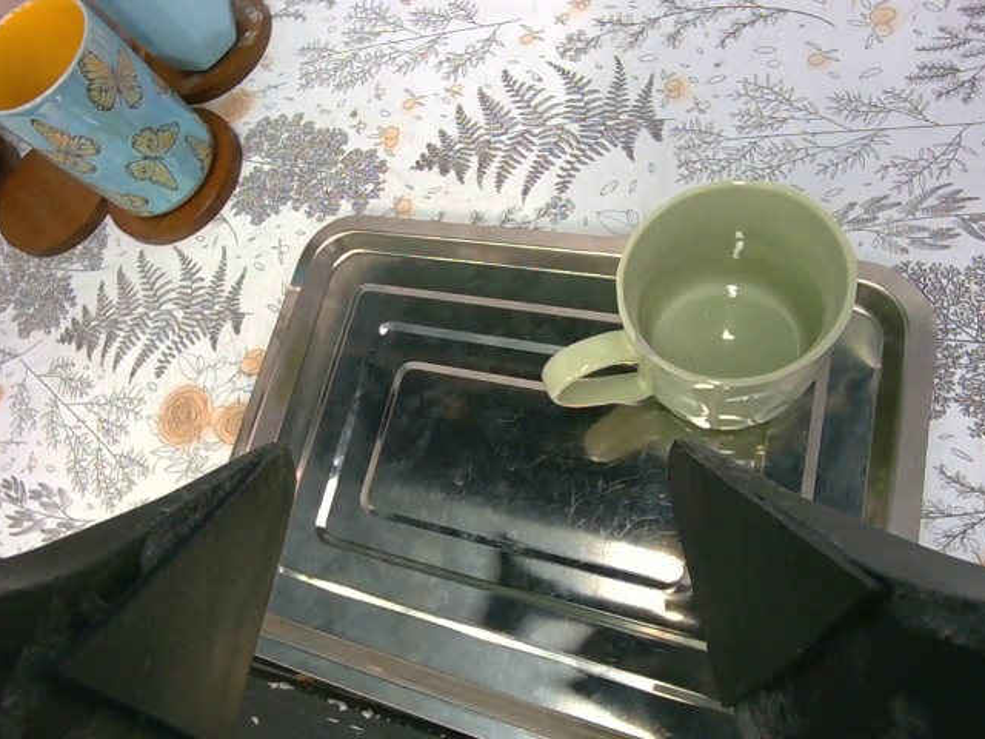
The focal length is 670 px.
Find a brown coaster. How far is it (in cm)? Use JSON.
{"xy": [162, 230], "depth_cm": 46.5}
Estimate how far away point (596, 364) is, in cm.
27.3
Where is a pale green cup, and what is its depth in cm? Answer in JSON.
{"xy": [737, 270], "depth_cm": 32.0}
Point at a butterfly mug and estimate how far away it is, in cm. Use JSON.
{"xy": [66, 88], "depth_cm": 36.0}
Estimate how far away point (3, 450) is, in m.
0.458
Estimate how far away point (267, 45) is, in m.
0.507
